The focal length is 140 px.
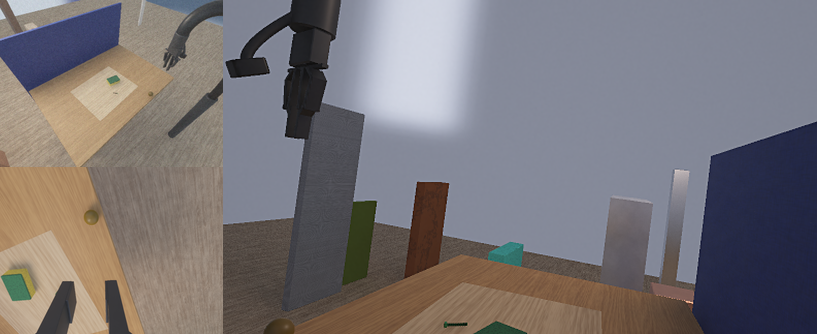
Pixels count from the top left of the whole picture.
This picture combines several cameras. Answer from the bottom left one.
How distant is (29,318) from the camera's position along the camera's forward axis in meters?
0.529

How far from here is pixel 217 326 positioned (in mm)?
1821

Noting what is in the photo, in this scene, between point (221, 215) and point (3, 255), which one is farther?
point (221, 215)

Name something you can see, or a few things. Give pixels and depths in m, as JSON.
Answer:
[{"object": "sponge", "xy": [19, 284], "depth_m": 0.418}, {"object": "ball", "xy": [90, 217], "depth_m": 0.345}]

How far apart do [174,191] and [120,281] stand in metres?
1.013

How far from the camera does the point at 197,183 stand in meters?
1.141

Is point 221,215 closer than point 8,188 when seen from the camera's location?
No

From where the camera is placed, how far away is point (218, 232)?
131.5cm

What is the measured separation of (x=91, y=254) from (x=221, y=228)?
137.2cm

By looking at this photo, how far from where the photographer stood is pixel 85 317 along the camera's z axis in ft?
1.754

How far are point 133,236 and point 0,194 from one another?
1065 millimetres

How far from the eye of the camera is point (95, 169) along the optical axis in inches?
41.77

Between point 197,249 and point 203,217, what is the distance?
1.001ft

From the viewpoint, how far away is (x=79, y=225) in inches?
15.41

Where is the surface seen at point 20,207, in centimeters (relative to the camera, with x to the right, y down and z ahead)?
(-24.8, -11.7, 36.4)

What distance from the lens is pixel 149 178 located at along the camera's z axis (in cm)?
110.8

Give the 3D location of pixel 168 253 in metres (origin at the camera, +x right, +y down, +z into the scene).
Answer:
(0.542, 0.033, 1.381)
